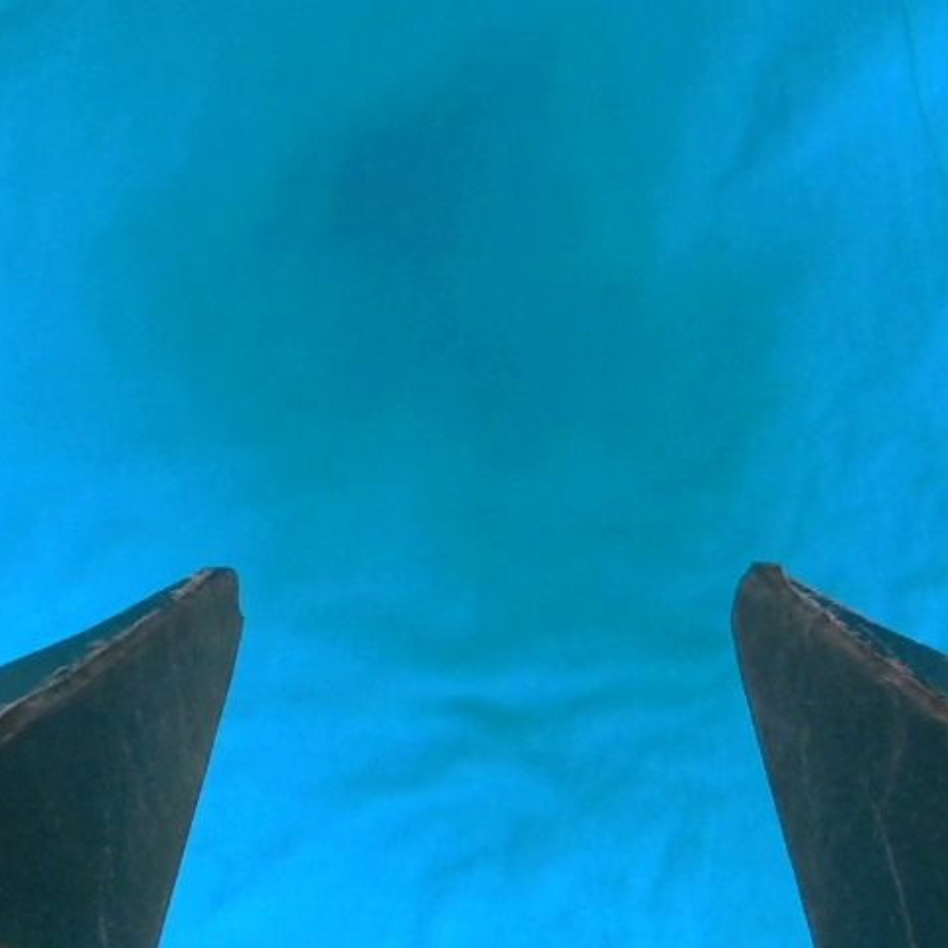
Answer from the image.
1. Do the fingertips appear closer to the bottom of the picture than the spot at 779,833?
Nope.
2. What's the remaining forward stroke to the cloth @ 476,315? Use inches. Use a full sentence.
Along the gripper's pointing direction, the cloth @ 476,315 lies ahead of the fingertips by 2.0 inches.
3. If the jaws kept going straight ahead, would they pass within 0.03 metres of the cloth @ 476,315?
yep
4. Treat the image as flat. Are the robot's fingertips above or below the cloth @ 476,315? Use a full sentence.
In the image, the robot's fingertips are below the cloth @ 476,315.
